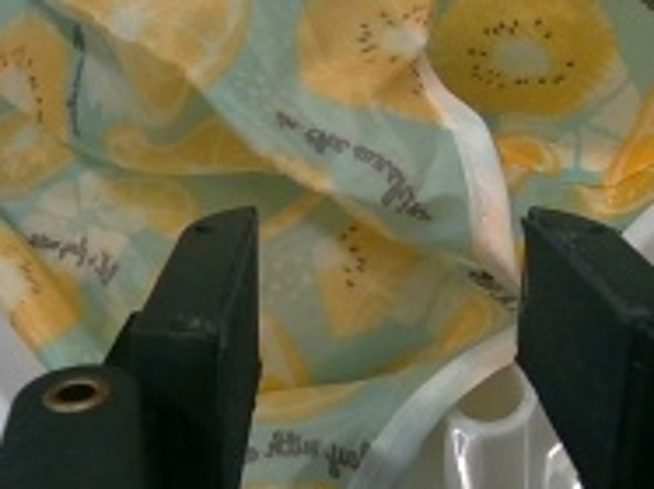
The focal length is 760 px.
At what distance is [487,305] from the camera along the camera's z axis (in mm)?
154

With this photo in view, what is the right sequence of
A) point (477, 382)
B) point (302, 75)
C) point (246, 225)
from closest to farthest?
point (246, 225), point (477, 382), point (302, 75)

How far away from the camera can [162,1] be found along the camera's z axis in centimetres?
16.0

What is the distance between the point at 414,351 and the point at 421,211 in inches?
1.47

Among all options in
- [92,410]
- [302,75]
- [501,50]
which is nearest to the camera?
[92,410]

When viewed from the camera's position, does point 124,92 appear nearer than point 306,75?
No

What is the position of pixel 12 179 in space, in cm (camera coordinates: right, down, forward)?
(-9.4, -1.9, 22.6)

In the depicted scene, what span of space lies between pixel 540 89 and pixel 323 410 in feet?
0.37

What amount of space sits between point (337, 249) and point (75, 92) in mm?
80

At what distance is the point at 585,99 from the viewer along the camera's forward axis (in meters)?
0.20

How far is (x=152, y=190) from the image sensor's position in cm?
20.2

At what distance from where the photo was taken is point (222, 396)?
0.250 feet

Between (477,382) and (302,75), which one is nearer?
(477,382)

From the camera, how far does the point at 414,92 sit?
14.9 centimetres

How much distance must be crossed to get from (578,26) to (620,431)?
14.5 centimetres

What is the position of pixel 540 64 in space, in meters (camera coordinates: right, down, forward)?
(0.056, -0.048, 0.200)

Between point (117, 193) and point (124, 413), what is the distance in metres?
0.15

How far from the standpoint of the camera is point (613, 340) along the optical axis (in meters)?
0.07

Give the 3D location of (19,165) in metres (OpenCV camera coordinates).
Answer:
(-0.093, -0.024, 0.229)

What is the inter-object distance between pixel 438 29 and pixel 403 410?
0.364 feet

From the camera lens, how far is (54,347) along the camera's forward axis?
18.1cm

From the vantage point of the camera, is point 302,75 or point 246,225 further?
point 302,75

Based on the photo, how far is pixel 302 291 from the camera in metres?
0.17
